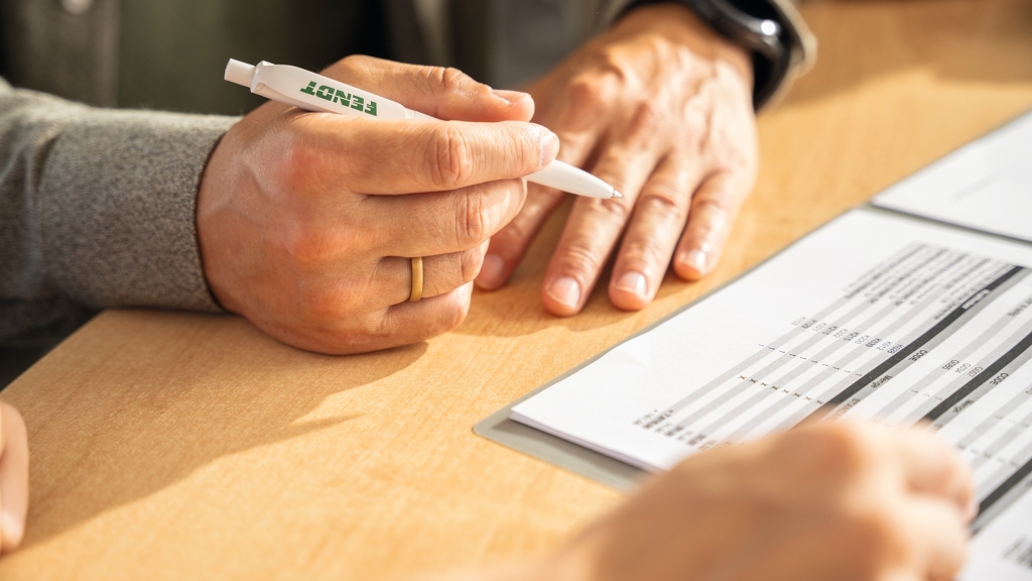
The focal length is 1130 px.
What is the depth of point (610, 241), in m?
0.450
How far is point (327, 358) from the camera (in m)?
0.390
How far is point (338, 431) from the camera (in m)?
0.348
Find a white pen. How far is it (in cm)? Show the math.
Position in the image: (380, 109)
Edges: (228, 66), (618, 196)
Span in the image = sqrt((618 - 228)^2 + (196 - 66)^2) = 411 px
True span ≈ 13.4 cm
Depth = focal length * true span / span in the image = 1130 * 13.4 / 411 = 36.8 cm
